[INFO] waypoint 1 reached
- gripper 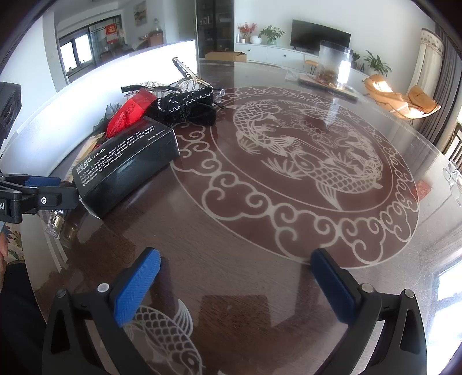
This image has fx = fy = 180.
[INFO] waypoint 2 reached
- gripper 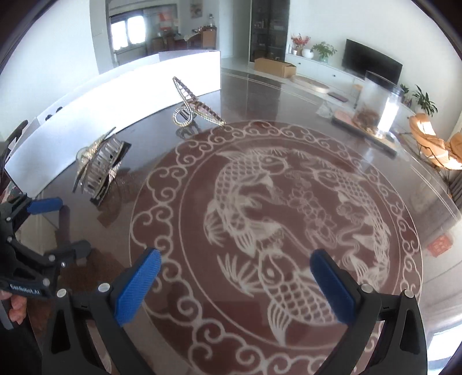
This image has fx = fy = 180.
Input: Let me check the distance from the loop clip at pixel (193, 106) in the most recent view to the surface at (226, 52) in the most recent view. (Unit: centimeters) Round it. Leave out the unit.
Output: 463
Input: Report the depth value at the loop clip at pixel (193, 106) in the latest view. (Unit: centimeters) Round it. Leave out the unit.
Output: 23
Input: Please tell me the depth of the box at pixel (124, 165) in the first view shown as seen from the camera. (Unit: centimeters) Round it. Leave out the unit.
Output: 12
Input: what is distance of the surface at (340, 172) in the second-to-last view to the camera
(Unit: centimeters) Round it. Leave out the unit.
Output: 16
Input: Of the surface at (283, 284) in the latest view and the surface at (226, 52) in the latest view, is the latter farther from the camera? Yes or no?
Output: yes
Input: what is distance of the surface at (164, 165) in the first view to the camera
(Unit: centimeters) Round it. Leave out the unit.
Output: 16
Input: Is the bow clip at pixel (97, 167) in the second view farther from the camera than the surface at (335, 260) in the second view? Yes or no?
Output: yes
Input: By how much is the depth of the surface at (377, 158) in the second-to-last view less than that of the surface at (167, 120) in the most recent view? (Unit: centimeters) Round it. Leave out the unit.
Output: 9
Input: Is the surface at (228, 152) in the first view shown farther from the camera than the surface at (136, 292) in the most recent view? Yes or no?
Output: yes
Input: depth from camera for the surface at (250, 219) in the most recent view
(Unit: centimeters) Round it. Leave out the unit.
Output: 16
